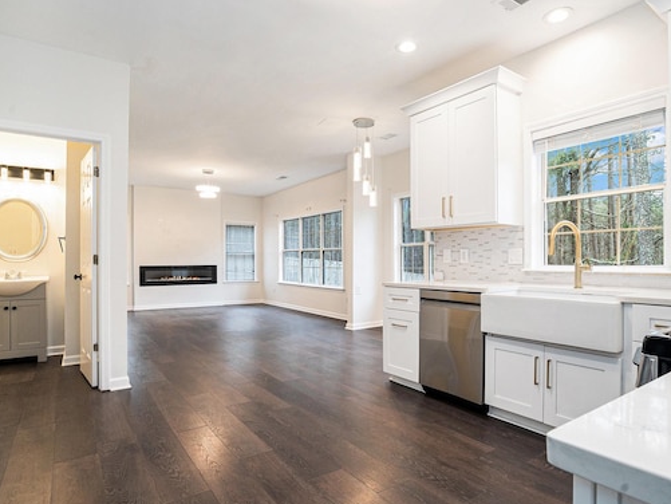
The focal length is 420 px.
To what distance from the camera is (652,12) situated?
254cm

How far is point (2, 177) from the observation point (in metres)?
5.03

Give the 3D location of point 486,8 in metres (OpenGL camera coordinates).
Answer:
(1.01, 1.61, -2.76)

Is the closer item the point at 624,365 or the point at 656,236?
the point at 624,365

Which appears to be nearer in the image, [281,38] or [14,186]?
[281,38]

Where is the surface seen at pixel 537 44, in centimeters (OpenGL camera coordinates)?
(155, 158, -315)

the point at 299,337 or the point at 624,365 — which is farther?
the point at 299,337

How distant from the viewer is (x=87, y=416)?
301 cm

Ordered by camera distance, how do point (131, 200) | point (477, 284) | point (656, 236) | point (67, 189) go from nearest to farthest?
1. point (656, 236)
2. point (477, 284)
3. point (67, 189)
4. point (131, 200)

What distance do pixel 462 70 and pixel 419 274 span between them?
3.21 meters

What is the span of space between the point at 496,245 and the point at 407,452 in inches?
73.0

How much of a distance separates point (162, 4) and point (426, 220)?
2455 mm

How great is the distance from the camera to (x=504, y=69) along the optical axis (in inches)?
120

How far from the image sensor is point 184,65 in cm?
370

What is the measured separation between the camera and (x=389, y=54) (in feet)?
11.2

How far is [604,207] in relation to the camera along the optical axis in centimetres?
281

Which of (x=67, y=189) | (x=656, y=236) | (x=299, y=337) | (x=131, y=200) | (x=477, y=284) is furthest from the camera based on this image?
(x=131, y=200)

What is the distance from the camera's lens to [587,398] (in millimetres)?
2242

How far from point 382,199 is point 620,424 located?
6410mm

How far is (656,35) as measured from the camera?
8.21 ft

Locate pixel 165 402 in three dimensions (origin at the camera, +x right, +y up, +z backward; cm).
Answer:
(-128, -114, -323)

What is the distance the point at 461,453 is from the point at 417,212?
6.80 ft

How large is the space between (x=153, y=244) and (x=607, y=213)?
8.80m
